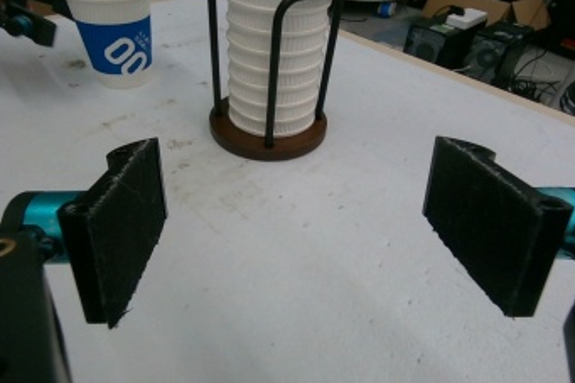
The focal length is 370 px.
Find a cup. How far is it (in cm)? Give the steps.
Position in the image: (108, 2)
Opposite edges: (80, 32), (150, 32)
Apparent size = 150 − 80 = 70 px
Physical size ≈ 6.5 cm
Distance from the camera = focal length × physical size ÷ apparent size = 370 × 6.5 ÷ 70 = 34.4 cm
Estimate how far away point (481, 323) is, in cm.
20.2
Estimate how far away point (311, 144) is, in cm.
30.8
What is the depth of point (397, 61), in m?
0.475
